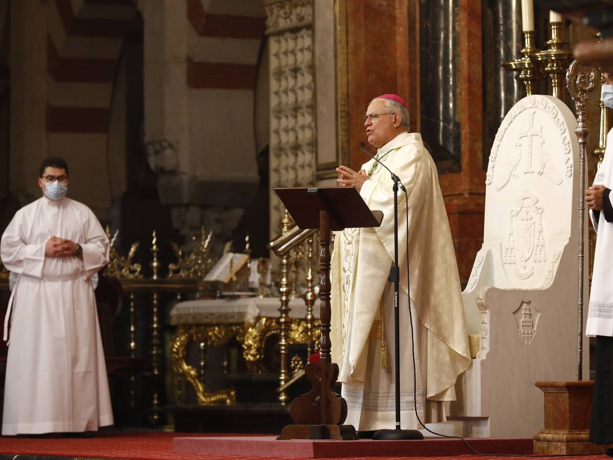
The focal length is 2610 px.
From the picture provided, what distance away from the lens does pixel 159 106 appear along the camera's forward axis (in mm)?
29473

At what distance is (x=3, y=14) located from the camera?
38.2 m

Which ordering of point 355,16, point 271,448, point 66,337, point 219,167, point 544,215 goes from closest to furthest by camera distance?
point 271,448
point 544,215
point 66,337
point 355,16
point 219,167

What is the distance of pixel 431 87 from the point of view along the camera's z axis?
68.4 feet

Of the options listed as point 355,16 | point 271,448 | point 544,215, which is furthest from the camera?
point 355,16

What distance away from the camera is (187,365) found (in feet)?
73.6

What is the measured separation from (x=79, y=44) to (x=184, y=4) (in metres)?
5.79

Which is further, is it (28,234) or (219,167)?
(219,167)

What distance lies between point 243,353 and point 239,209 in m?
9.06

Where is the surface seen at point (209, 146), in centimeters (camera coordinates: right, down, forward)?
(-109, -93, 2930)

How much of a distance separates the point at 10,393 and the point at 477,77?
451cm

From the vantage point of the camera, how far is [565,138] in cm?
1444

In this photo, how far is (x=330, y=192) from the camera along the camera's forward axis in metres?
12.3

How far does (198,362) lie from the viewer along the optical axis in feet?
78.4

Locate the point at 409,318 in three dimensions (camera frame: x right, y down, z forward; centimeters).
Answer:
(54, 46, 1374)

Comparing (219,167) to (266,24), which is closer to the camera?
(266,24)

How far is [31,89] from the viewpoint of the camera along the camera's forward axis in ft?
117

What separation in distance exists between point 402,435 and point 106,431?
9247mm

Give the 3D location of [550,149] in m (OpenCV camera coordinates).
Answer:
(1.37, -0.45, 14.68)

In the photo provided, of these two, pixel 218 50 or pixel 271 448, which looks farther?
pixel 218 50

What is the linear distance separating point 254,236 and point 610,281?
26881 mm

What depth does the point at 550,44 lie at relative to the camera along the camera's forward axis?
15.8m

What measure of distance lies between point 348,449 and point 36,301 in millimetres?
6600
